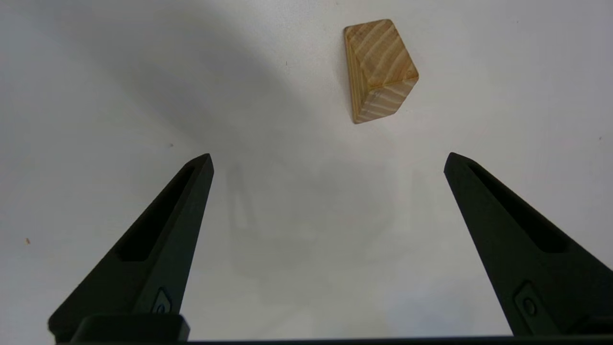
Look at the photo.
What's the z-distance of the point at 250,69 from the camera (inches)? I'd say 5.6 inches.
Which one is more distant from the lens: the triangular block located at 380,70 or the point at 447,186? I'd go with the point at 447,186.
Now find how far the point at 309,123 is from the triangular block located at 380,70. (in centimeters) Roughly 4.4 centimeters.
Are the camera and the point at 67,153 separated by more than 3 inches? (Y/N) Y
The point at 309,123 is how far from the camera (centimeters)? Around 16.0 centimeters.
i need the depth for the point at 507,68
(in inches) Roughly 7.0 inches from the viewpoint.
